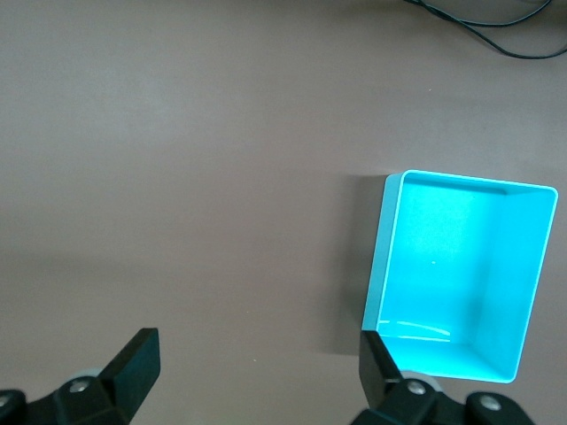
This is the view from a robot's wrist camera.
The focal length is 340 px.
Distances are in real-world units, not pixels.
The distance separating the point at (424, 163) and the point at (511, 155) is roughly 0.155 meters.
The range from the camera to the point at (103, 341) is 0.627 meters.
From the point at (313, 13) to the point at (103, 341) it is 0.684 meters.
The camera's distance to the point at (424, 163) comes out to 0.596 meters.
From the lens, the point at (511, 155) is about 0.597 meters away.
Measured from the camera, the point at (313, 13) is 0.558 meters away.
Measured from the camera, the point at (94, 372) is 0.635 meters away.
